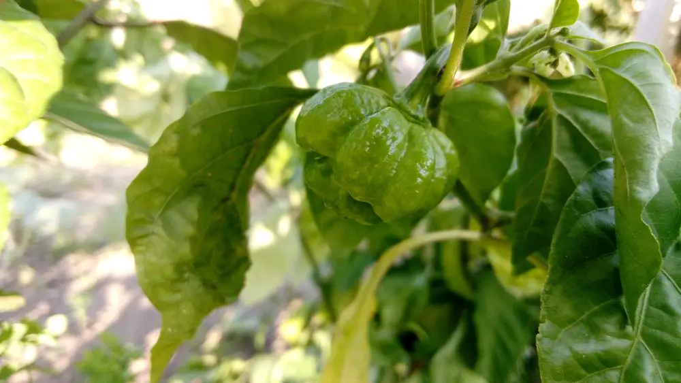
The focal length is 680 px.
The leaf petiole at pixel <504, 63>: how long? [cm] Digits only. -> 2.8
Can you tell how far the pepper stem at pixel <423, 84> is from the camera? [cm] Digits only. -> 17.0
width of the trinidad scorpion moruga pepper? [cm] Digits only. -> 3.8
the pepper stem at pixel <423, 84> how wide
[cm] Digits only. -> 0.5
